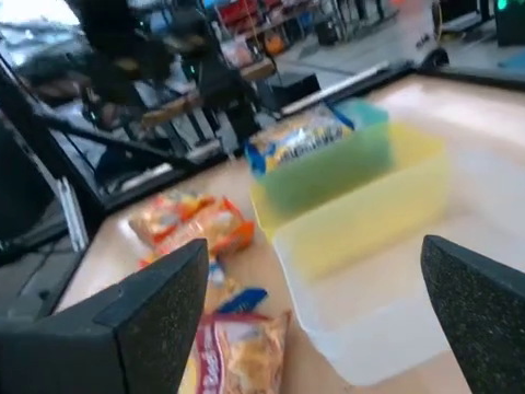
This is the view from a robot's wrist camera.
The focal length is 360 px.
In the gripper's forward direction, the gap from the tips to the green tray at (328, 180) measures 31cm.
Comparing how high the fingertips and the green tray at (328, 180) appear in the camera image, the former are lower.
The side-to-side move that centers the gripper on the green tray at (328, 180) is 4cm right.
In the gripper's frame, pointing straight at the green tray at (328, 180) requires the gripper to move down.
